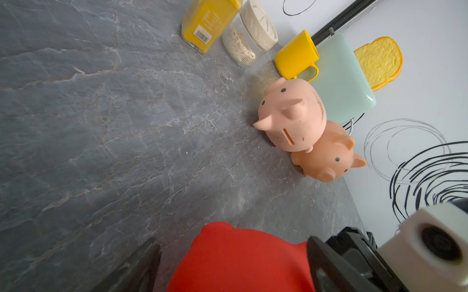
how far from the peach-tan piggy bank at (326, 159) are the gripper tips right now 25.9 cm
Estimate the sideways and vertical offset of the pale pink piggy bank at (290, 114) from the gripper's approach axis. Right by 8.3 cm, up by 2.3 cm
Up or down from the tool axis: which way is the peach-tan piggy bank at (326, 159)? Down
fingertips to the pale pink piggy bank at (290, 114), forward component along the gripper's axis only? 16.4 cm
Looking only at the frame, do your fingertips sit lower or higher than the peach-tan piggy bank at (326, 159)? Lower
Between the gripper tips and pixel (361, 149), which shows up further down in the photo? The gripper tips
